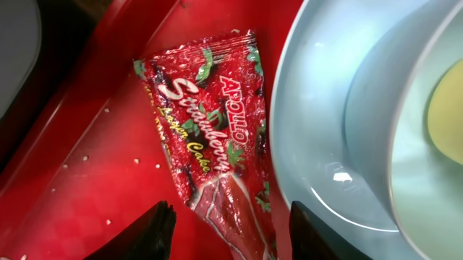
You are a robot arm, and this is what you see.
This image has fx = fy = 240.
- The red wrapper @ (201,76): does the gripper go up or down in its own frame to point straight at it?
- It's up.
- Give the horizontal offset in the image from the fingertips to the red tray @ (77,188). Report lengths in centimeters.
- 8.0 centimeters left, approximately.
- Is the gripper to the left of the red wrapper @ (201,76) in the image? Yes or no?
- no
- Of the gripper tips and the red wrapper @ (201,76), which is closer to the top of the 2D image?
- The red wrapper @ (201,76) is nearer the top of the 2D image than the gripper tips.
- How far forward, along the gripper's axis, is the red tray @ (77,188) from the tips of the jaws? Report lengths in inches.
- Close to 1.0 inches.
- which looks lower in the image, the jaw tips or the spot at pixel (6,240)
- In the image, the spot at pixel (6,240) appears lower than the jaw tips.
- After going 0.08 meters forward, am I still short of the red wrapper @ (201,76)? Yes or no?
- no
